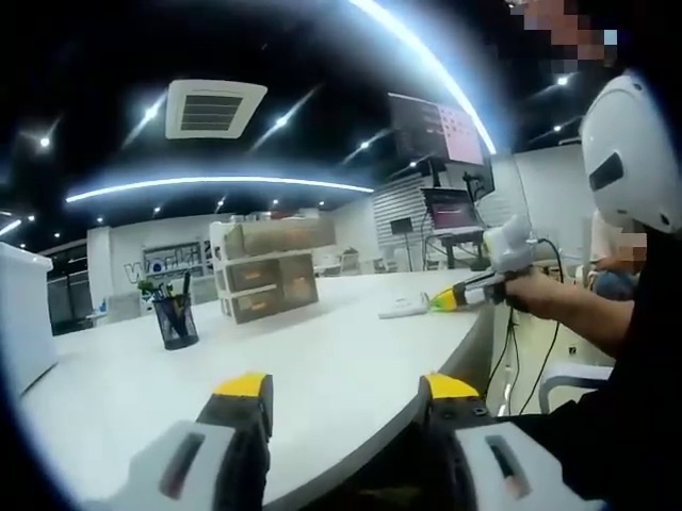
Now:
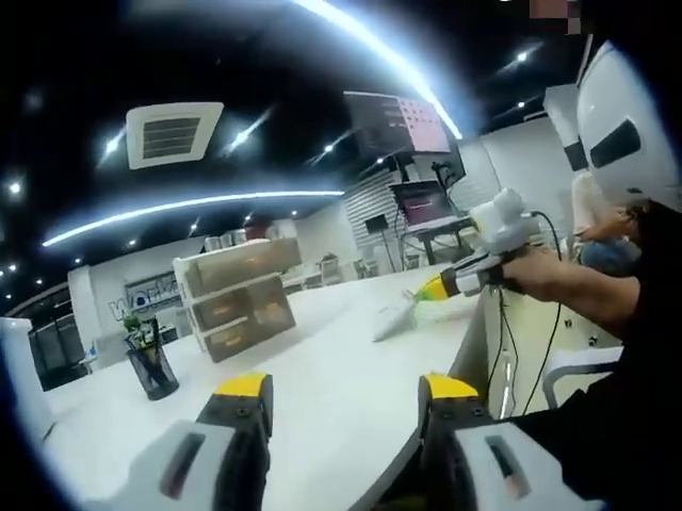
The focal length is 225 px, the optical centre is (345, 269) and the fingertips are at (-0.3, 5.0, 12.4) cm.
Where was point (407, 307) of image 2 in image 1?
[421, 307]
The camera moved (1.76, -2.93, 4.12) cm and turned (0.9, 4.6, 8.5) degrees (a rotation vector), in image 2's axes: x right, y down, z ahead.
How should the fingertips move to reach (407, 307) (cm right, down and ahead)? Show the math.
In image 1: (421, 307)
Lens distortion: small
Without the rotation = (421, 307) rotated by (-0.9, -4.6, -8.5) degrees = (406, 300)
Parallax in y = 300 - 307 = -7 px, too small to triangulate
Depth ~ 31.7 cm
Right of the camera ~ 9.1 cm
Down from the camera ~ 5.5 cm
From the fingertips = (right, down, depth) - fingertips = (9.1, 5.5, 31.7) - (-0.3, 5.0, 12.4) = (9.4, 0.5, 19.3) cm
Is that point where the fingertips would close? no
